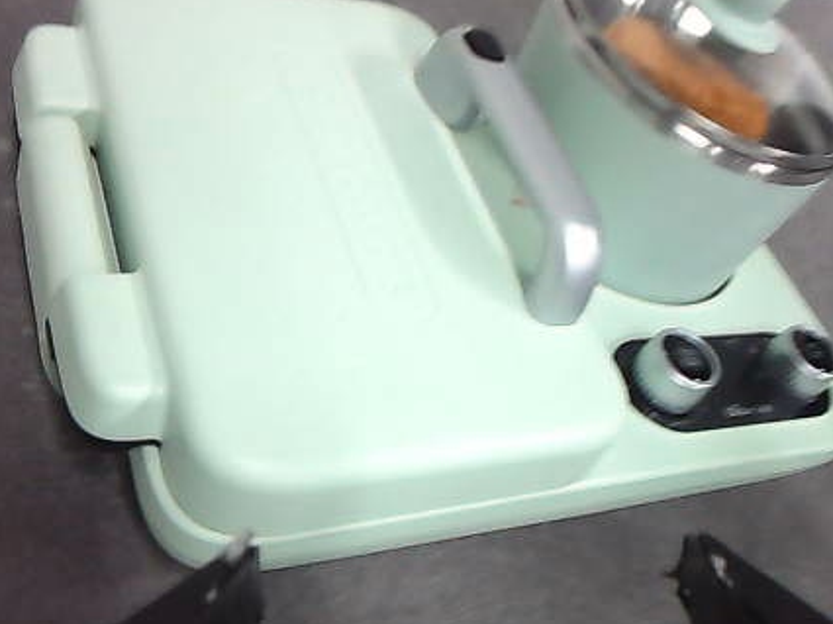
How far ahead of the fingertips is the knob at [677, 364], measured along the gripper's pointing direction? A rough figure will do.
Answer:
10 in.
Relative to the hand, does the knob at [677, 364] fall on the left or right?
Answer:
Right.
